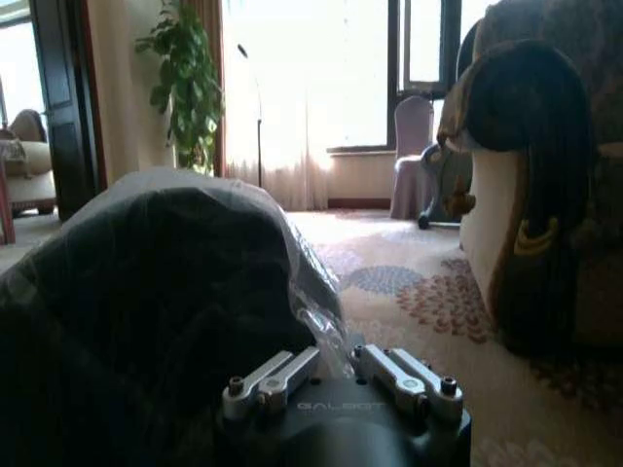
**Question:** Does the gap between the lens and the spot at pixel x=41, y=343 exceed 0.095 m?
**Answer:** yep

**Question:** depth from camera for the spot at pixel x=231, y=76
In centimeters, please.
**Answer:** 379.5 cm

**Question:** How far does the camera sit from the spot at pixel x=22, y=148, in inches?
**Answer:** 151.9 in

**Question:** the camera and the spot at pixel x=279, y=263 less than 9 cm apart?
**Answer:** nope

